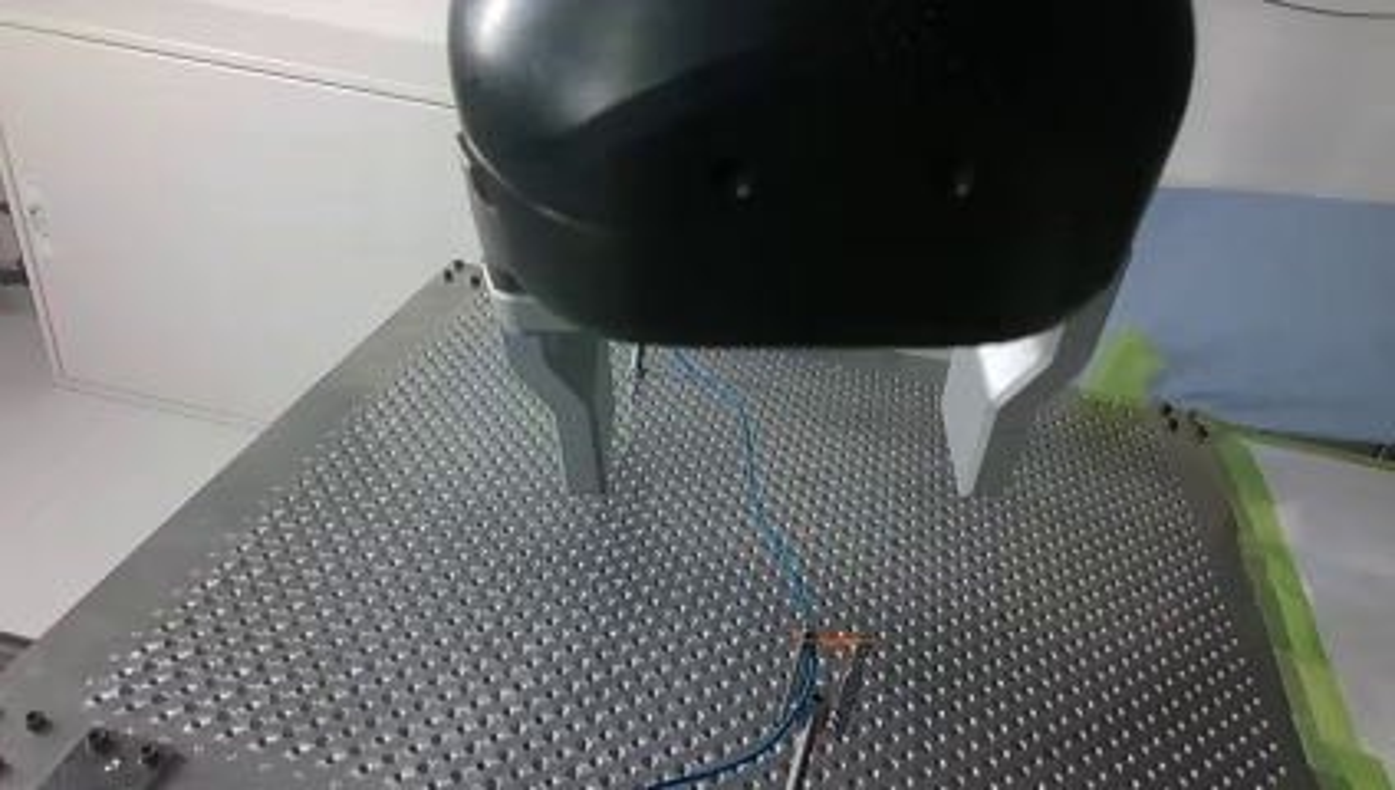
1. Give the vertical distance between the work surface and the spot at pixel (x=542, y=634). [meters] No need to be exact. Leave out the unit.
0.00
